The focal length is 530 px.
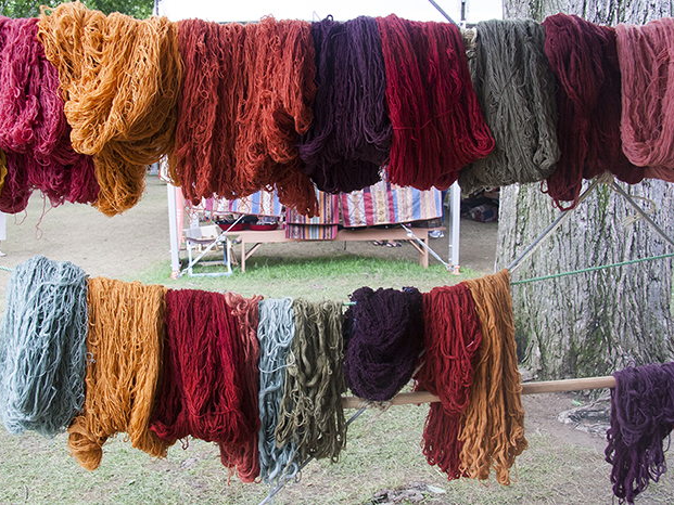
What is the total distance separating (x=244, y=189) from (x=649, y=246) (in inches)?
101

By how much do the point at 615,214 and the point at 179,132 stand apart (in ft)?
8.23

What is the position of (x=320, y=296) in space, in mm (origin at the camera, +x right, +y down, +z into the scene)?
(-157, 417, 5080)

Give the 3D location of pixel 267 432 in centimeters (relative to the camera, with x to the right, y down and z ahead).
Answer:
(-19, 50, 149)

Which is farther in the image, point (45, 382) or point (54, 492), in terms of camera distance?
point (54, 492)

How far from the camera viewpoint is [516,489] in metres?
2.43

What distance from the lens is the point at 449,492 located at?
2391 millimetres

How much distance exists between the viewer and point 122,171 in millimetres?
1273

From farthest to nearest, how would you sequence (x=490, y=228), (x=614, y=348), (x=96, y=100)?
(x=490, y=228) → (x=614, y=348) → (x=96, y=100)

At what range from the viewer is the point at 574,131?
1296 mm

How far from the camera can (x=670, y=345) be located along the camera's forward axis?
315 cm

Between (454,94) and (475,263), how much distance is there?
224 inches

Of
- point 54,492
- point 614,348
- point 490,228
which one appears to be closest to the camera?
point 54,492

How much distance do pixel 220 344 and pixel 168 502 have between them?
1291mm

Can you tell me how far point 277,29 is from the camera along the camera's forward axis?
1244 mm

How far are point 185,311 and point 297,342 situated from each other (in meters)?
0.32

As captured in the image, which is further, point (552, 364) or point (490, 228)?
point (490, 228)

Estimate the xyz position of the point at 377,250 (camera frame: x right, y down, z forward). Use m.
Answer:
(0.55, -0.02, 7.45)

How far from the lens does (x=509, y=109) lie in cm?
127

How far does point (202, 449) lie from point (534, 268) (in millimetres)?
2119

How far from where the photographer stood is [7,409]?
130cm

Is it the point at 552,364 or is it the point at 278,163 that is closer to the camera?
the point at 278,163

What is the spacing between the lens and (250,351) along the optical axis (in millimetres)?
1452
